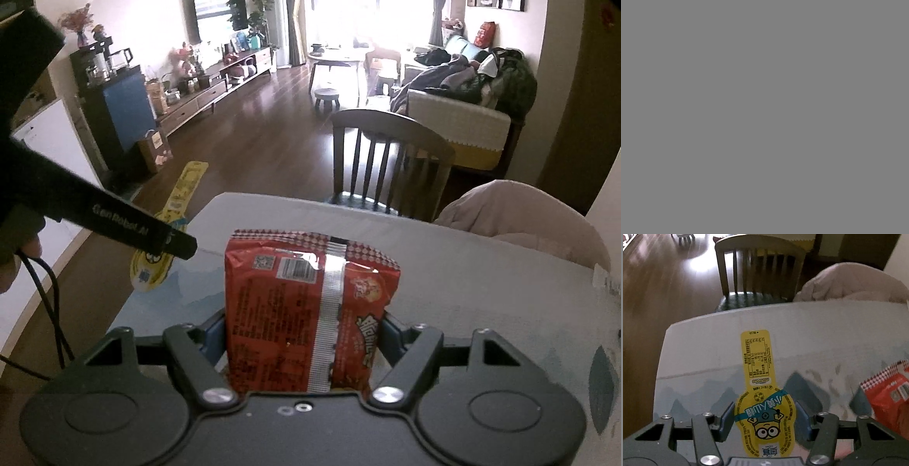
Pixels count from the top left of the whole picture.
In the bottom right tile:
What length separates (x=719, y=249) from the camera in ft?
2.656

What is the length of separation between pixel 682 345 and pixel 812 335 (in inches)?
14.42

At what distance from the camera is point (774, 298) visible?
3.442 ft

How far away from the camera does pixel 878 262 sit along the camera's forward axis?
6.842ft

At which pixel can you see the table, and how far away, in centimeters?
[816, 324], 54.3 centimeters

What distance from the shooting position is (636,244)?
7.970 ft

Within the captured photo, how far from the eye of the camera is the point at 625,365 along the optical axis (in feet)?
3.972

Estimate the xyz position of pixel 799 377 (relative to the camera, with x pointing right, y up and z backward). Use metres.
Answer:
(0.083, -0.068, -0.449)

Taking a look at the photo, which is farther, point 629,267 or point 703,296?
point 629,267

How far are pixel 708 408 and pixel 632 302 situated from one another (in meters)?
1.889

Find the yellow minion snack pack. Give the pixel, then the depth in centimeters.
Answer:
[764, 394], 14.3 centimeters

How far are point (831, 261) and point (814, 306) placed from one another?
1873 mm

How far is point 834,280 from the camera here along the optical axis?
75.9 cm

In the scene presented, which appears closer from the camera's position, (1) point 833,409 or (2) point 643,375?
(1) point 833,409

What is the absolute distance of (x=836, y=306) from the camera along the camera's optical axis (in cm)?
59.0

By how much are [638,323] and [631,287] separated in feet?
2.378

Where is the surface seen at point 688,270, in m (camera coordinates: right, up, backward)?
(-0.889, 0.923, -1.878)

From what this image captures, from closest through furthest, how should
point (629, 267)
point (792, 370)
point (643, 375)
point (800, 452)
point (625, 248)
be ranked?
point (800, 452) < point (792, 370) < point (643, 375) < point (629, 267) < point (625, 248)

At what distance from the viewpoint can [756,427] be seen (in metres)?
0.138
